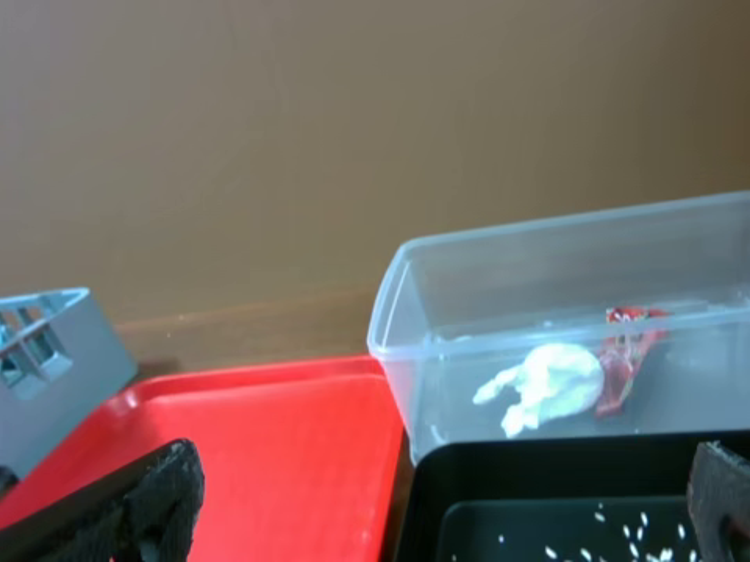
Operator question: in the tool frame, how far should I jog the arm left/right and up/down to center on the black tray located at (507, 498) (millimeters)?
Right 37 millimeters, down 180 millimeters.

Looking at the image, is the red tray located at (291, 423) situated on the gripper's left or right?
Left.

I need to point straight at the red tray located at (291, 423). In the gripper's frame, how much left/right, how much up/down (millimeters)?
Left 128 millimeters, down 209 millimeters.

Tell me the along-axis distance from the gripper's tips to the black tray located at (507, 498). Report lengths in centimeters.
About 15.5 centimeters.

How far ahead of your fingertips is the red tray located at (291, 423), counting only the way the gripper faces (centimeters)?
About 25.6 centimeters.

